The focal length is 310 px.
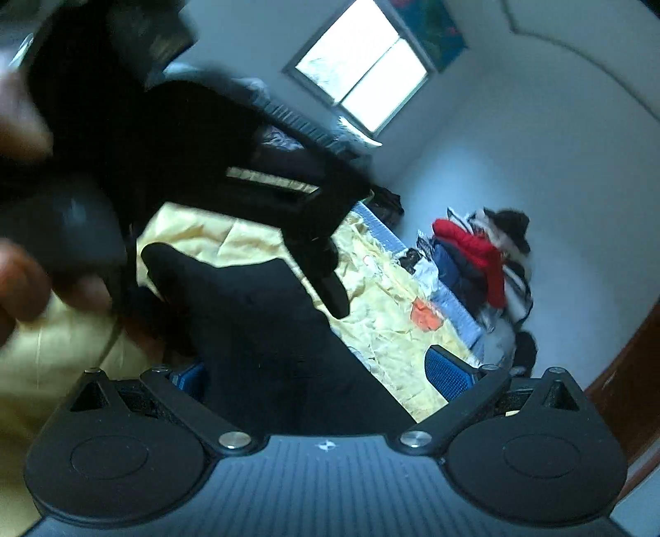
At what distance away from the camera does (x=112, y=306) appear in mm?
142

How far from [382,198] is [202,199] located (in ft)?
8.968

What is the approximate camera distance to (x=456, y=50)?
2.180 metres

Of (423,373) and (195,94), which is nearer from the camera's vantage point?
(195,94)

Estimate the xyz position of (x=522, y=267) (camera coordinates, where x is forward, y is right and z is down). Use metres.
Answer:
(1.885, 1.408, -0.074)

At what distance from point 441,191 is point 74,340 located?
292.0 centimetres

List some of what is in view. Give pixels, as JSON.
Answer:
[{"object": "pants", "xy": [264, 331]}, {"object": "window", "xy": [362, 79]}]

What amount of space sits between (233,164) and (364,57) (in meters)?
2.504

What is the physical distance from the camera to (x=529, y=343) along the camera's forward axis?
1.912 meters

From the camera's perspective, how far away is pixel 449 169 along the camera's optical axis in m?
2.618

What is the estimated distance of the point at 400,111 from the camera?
2439 millimetres

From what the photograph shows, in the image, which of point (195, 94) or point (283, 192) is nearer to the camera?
point (195, 94)

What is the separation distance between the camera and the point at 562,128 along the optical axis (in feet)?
6.269

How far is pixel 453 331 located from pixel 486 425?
67.5 centimetres

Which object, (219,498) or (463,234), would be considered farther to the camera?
(463,234)

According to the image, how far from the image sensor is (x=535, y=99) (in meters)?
2.085

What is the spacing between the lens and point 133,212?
0.366ft

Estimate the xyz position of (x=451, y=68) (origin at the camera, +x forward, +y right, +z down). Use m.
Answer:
(2.309, 1.223, -2.043)
